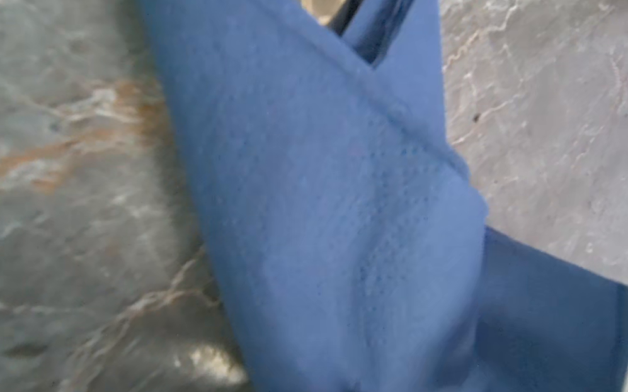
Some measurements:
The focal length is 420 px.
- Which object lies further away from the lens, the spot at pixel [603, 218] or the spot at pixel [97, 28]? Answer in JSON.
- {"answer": "spot at pixel [603, 218]"}
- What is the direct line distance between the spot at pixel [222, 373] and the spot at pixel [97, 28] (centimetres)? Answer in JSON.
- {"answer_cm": 6.4}
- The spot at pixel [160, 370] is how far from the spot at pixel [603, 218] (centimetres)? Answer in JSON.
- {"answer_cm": 15.9}
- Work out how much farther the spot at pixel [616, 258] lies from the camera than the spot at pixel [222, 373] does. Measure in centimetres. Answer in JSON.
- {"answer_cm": 8.0}
